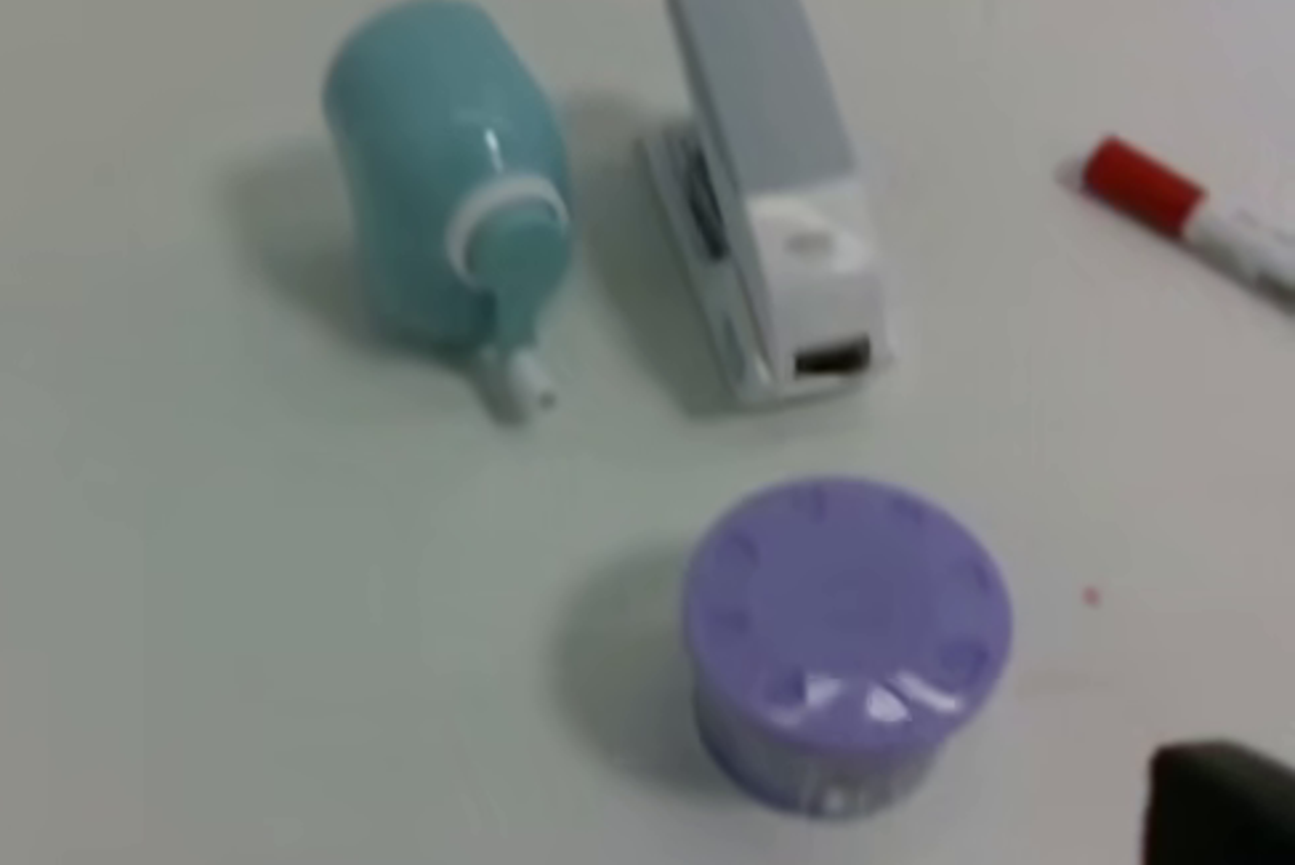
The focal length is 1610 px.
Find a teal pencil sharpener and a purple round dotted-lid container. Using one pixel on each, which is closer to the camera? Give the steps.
Teal pencil sharpener: at (450, 158), depth ≈ 43.6 cm
Purple round dotted-lid container: at (846, 637), depth ≈ 36.9 cm
Comparison: 36.9 < 43.6
Closer: purple round dotted-lid container
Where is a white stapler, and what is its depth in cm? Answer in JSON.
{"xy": [777, 176], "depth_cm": 44.9}
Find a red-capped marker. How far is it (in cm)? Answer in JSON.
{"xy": [1192, 208], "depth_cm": 50.8}
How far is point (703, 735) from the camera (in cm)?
41.0
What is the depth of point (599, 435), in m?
0.487
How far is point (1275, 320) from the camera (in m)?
0.498
